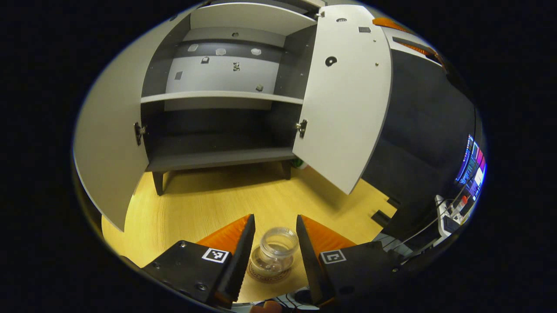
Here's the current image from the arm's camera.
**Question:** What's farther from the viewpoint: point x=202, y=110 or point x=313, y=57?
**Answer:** Point x=202, y=110

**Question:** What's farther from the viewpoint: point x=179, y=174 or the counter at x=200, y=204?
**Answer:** Point x=179, y=174

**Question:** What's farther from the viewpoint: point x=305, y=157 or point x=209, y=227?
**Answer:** Point x=305, y=157

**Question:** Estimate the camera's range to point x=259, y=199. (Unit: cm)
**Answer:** Roughly 37.9 centimeters

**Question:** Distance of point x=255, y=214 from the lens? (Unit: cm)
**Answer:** Roughly 33.0 centimeters

